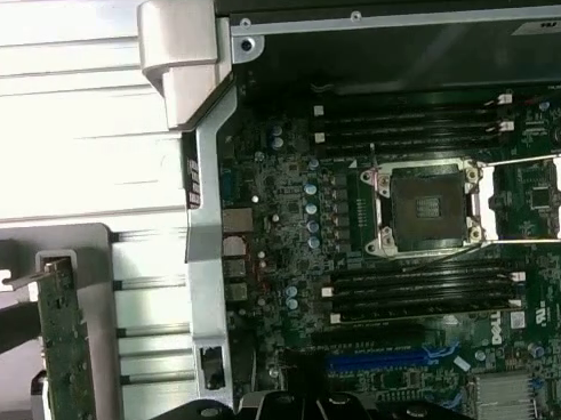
How far from the camera would you say the motherboard at (290,216) is?
Answer: That's 35.1 centimeters.
Work out how far the spot at pixel (91,252) is from the camera's viewpoint.
Answer: That's 36.1 centimeters.
how far between the open CPU socket at (422,207) and the motherboard at (290,216)
Answer: It's about 10.3 centimeters.
What is the distance between the camera and the gpu at (64,352)?
Answer: It's about 30.1 centimeters away.
what is distance of the spot at pixel (104,304) to the camera
Answer: Looks like 36.1 centimeters.
Let me know the depth of the open CPU socket at (422,207).
Answer: That's 35.2 centimeters.
Does the camera see the spot at pixel (470,65) from a shorter distance than the spot at pixel (179,240)? Return a boolean.
Answer: true
